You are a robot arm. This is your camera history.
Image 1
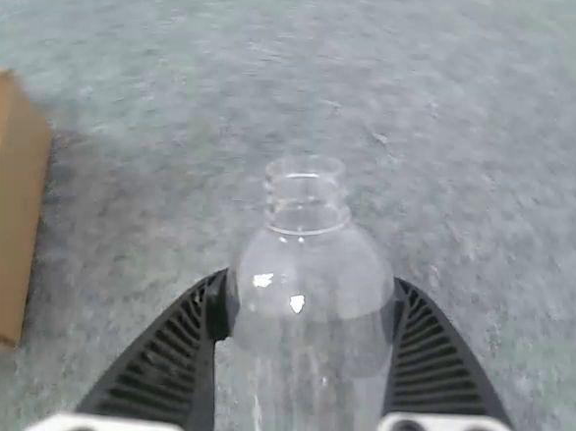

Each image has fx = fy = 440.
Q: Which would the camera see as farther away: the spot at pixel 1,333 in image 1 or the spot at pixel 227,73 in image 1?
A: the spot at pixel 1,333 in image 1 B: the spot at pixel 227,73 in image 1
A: B
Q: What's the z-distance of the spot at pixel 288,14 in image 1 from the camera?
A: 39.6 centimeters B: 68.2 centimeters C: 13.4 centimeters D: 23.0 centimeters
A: A
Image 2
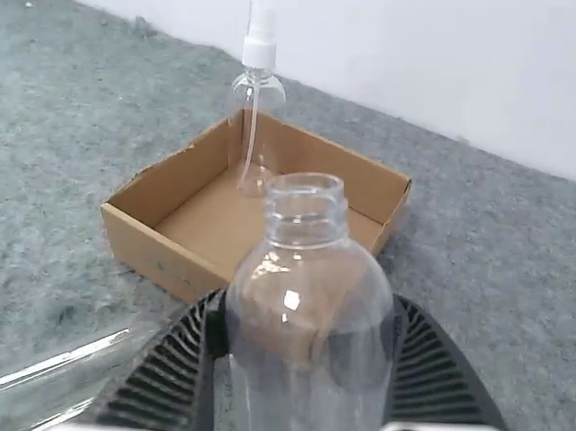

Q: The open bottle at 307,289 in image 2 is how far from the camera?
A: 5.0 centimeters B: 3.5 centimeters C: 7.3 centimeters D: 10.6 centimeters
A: D
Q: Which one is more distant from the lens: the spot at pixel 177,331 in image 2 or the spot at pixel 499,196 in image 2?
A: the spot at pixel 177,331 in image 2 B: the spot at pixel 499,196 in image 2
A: B
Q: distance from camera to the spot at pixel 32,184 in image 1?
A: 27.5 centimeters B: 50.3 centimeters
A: A
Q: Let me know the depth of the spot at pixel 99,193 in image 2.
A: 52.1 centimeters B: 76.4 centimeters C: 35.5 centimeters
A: C
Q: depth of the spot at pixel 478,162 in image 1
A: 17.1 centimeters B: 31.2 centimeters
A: B
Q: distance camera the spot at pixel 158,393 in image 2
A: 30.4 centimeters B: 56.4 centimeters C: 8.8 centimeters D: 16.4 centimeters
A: C
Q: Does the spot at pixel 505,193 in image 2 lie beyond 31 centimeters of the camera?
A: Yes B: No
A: A
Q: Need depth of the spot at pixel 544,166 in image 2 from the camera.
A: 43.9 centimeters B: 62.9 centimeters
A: A
